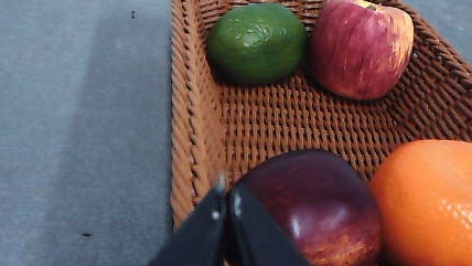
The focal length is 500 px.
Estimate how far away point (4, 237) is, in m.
0.243
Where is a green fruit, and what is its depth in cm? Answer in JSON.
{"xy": [256, 40], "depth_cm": 33.7}
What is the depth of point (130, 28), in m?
0.439
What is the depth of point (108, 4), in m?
0.472
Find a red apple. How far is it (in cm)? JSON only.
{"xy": [362, 38], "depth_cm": 33.5}
